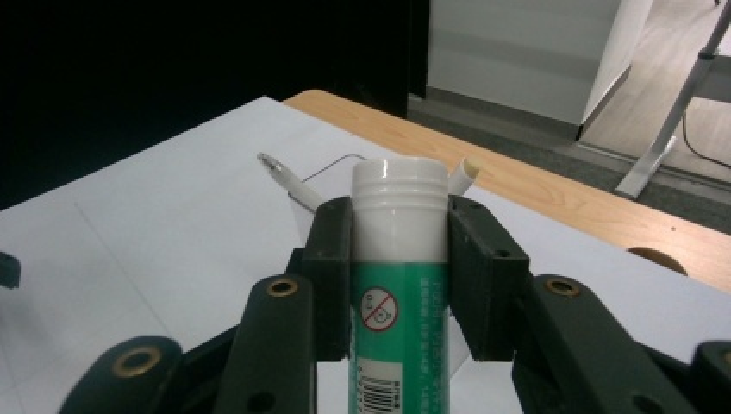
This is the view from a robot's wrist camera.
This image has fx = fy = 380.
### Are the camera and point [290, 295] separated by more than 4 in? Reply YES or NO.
NO

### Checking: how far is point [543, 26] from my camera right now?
About 141.6 cm.

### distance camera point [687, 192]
125.3 cm or so.

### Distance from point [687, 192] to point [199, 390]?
Estimated: 163.5 cm.

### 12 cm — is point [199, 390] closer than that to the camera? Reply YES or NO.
YES

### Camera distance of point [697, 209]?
119.1 cm, roughly.

